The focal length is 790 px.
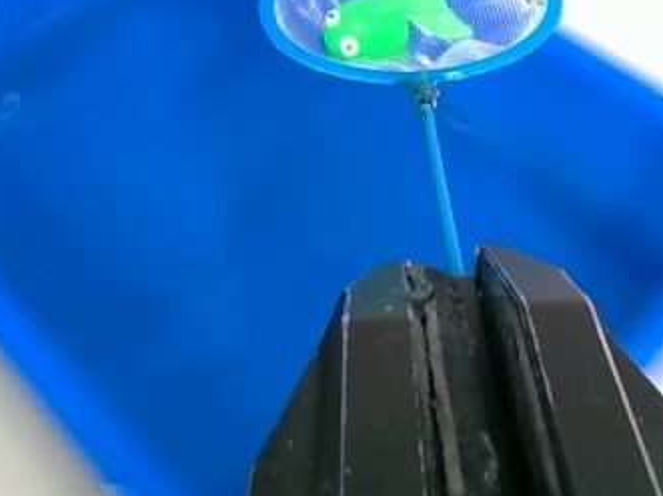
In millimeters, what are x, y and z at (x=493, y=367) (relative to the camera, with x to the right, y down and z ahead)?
(15, 11, 71)

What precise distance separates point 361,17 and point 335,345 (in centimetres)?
13.8

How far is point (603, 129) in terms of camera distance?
0.248m

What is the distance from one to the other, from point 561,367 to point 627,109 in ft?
0.649

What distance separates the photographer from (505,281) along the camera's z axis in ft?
0.244

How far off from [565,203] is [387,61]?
10.7 centimetres

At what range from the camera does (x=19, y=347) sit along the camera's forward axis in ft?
0.734

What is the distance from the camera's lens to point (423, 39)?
0.187m

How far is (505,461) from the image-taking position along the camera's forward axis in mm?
64

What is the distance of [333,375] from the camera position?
0.217 ft

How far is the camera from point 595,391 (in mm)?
62

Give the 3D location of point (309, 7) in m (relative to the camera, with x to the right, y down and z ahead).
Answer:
(-0.005, -0.060, 0.193)

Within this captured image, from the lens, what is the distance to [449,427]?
0.065m

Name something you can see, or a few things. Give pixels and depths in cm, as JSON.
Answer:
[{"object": "green toy fish", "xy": [387, 15], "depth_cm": 18.9}]

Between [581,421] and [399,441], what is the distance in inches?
0.56
